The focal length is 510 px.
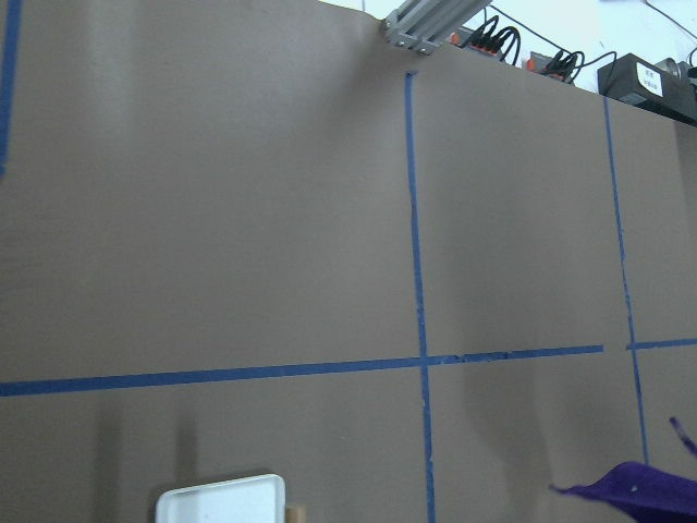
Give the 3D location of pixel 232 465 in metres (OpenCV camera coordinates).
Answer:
(-0.100, 0.174, 0.437)

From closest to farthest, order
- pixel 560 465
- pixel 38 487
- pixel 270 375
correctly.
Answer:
pixel 38 487, pixel 270 375, pixel 560 465

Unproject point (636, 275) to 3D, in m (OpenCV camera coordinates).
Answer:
(0.450, 0.017, 0.792)

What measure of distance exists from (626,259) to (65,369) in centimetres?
76.5

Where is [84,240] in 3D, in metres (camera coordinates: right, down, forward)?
(-0.212, -0.019, 0.405)

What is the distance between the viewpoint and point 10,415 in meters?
0.363

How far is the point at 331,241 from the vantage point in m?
0.522

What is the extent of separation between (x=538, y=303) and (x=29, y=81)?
23.72 inches

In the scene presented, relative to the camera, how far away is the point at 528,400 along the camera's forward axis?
2.068 ft

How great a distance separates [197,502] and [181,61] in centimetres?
38.8

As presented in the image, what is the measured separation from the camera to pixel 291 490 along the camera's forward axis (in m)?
0.460

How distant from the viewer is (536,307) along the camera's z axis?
663 mm

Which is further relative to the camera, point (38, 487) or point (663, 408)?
point (663, 408)

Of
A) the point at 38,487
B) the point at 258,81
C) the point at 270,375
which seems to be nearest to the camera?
the point at 38,487

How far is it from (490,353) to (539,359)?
0.087 meters

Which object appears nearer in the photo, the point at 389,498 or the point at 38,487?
the point at 38,487

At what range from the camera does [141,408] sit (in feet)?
1.336

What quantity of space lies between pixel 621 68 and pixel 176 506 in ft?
3.877

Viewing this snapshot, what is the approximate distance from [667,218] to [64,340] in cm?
91.0

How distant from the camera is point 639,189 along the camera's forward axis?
0.836 metres

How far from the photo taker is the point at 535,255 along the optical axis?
678 mm

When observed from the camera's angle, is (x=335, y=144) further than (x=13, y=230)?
Yes

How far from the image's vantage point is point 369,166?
561 mm
